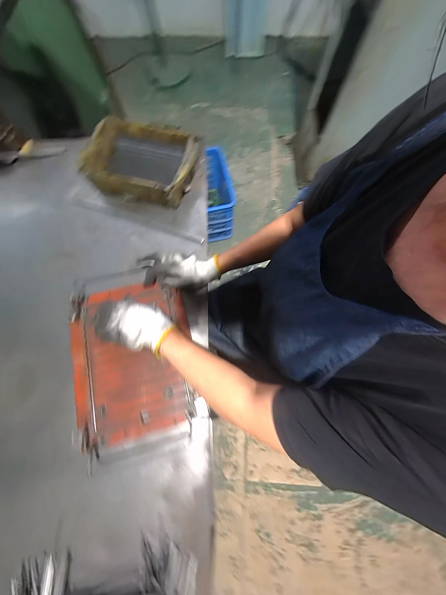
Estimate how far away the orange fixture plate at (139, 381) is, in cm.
41.2
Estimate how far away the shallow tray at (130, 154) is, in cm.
49.9
